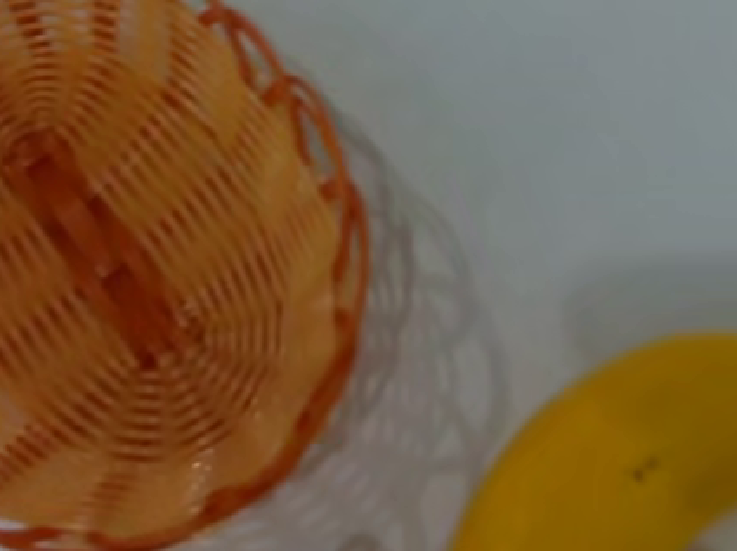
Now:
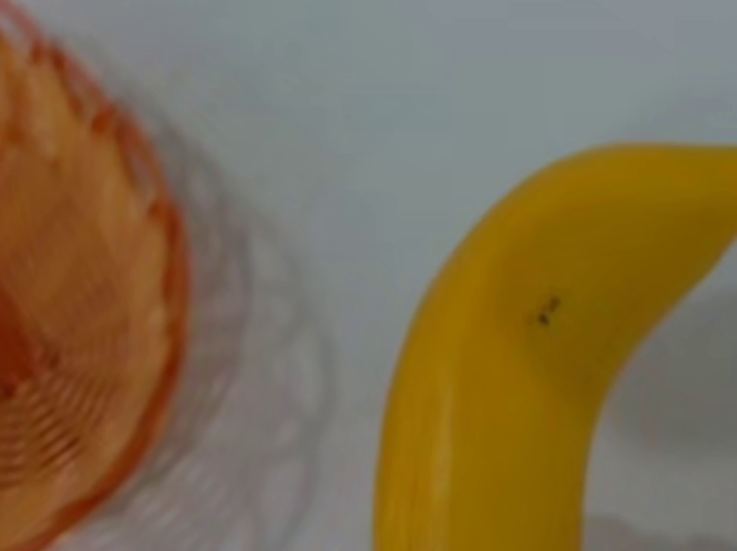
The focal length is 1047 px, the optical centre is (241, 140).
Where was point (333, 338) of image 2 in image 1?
[505, 345]
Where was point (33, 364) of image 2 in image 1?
[176, 337]
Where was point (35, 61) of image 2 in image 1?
[207, 23]
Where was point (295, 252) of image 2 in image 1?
[465, 248]
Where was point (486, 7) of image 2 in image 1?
[694, 6]
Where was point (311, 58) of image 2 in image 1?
[492, 45]
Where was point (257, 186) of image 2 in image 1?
[426, 175]
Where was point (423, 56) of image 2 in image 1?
[620, 52]
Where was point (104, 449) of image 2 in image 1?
[251, 435]
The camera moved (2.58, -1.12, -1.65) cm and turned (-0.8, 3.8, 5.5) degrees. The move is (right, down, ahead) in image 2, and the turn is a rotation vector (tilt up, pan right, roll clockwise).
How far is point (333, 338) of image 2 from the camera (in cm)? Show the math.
In image 1: (505, 345)
Lens distortion: small
Without the rotation = (505, 345) rotated by (0.8, -3.8, -5.5) degrees = (449, 304)
Shift in x = 449 - 333 = 116 px
Pixels from centre = 449 - 241 = 208 px
Depth = (focal length × move right - pixels from centre × move ahead) / shift = (1047 × 2.58 - 208 × (-1.65)) / 116 = (2701.26 - (-343.2)) / 116 = 3044.46 / 116 = 26.2 cm
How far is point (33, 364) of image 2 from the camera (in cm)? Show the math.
In image 1: (176, 337)
Lens distortion: small
Without the rotation = (176, 337) rotated by (0.8, -3.8, -5.5) degrees = (125, 332)
Shift in x = 125 - 33 = 92 px
Pixels from centre = 125 - 241 = -116 px
Depth = (focal length × move right - pixels from centre × move ahead) / shift = (1047 × 2.58 - (-116) × (-1.65)) / 92 = (2701.26 - 191.4) / 92 = 2509.86 / 92 = 27.3 cm
